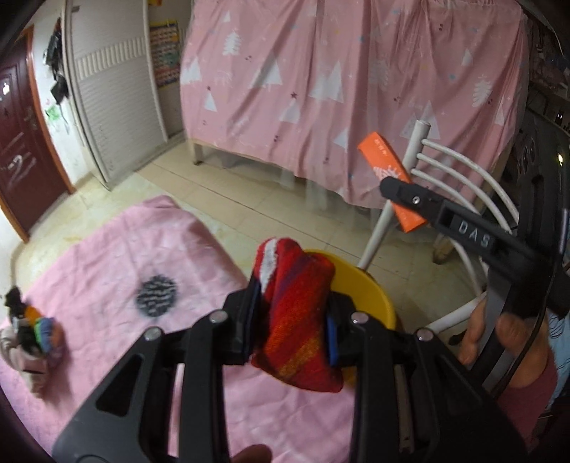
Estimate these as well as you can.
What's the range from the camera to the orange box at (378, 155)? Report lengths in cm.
~17.5 cm
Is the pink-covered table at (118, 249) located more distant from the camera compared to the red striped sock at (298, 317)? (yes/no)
yes
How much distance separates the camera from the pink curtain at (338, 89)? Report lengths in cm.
~89.3 cm
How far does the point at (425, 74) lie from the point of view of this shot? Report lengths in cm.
~68.6 cm
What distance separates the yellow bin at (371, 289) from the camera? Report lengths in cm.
~33.9 cm
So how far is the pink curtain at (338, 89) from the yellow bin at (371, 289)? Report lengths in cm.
~94.7 cm
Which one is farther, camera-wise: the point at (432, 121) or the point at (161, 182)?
the point at (161, 182)
